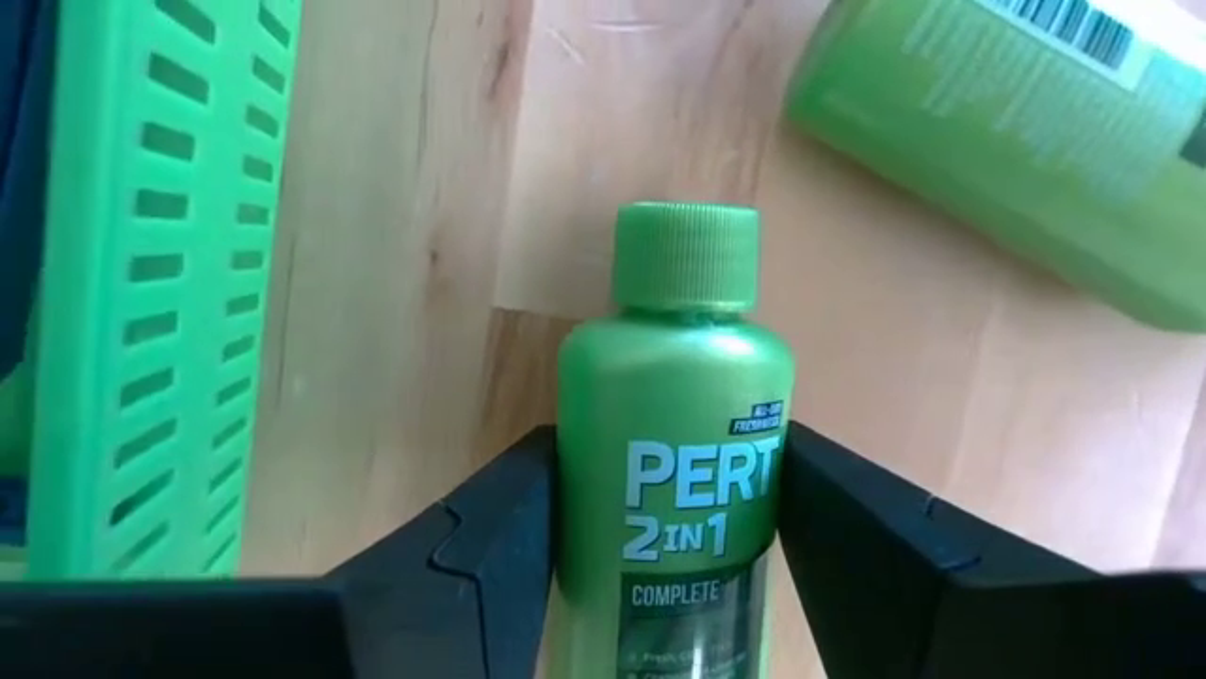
Prompt: Please tell me how long the cap at (x=684, y=266) is. Answer in mm. Tell me briefly.
Response: The span of the cap at (x=684, y=266) along its longest direction is 21 mm.

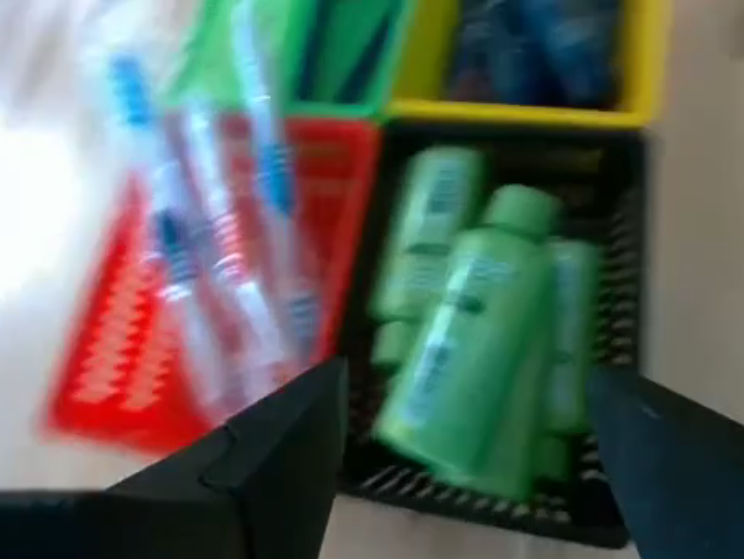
Prompt: Please tell me how long the green mini bottle at (x=444, y=404) is. Answer in mm. Tell me briefly.
Response: The span of the green mini bottle at (x=444, y=404) along its longest direction is 113 mm.

